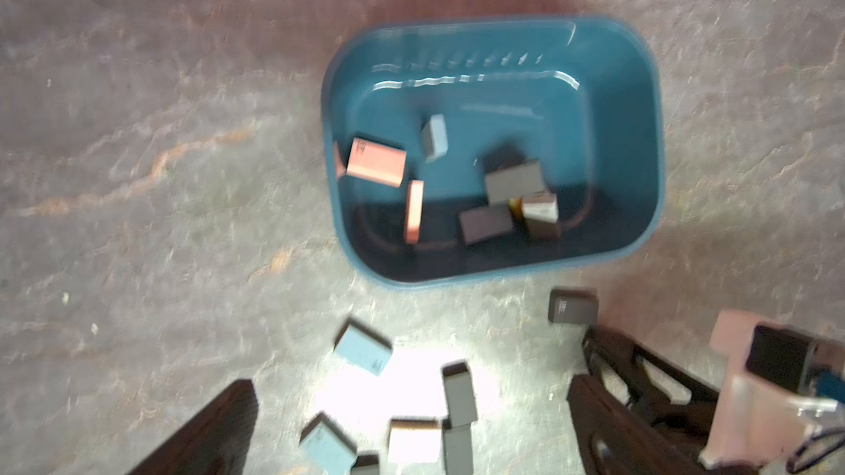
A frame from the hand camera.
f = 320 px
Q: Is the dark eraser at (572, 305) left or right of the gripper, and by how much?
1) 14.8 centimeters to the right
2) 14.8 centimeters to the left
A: 1
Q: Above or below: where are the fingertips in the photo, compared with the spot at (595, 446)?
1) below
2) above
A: 2
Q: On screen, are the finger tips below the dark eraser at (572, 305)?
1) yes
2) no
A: 1
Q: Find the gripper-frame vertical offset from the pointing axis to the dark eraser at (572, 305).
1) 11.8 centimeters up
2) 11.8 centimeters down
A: 2
